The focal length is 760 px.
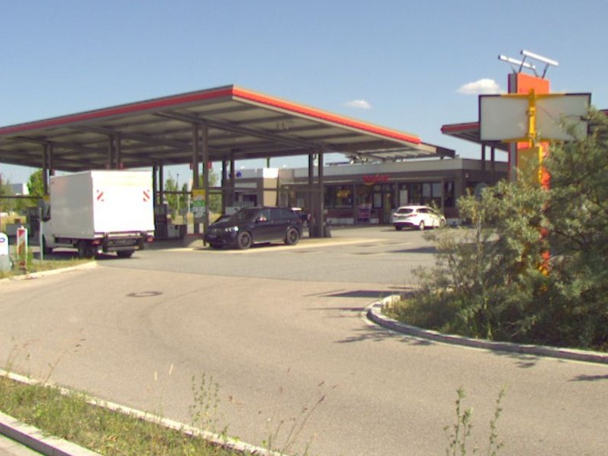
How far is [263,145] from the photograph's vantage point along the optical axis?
4138 cm

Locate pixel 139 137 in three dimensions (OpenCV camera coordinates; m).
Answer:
(-8.98, -4.78, 40.82)

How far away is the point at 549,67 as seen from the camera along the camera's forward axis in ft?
42.0

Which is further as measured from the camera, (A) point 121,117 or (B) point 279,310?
(A) point 121,117

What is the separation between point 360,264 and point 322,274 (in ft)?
11.5

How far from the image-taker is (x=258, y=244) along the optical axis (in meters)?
32.5

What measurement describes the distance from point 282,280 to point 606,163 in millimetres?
10424

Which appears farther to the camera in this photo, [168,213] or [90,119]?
[168,213]

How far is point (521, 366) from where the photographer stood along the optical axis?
7.48 meters

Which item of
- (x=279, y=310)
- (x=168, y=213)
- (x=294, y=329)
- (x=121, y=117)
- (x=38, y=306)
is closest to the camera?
(x=294, y=329)

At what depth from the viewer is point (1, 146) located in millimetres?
46732

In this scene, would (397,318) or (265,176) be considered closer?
(397,318)

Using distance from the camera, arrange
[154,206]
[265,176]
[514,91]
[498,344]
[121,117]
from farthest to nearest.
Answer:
[265,176]
[121,117]
[154,206]
[514,91]
[498,344]

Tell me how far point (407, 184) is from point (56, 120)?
24538mm

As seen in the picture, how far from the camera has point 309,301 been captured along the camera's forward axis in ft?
46.2

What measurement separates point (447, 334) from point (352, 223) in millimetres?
47259

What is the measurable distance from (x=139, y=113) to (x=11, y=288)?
15058mm

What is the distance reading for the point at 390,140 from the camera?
36.3 metres

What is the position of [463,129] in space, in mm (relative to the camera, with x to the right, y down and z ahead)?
(10146, -6114, 48913)

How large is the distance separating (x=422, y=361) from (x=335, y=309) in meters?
4.80

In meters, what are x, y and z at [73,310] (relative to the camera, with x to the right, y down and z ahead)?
(-4.51, 1.57, 14.50)

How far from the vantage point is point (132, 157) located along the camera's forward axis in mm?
49040

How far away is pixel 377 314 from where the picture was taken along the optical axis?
11304 millimetres
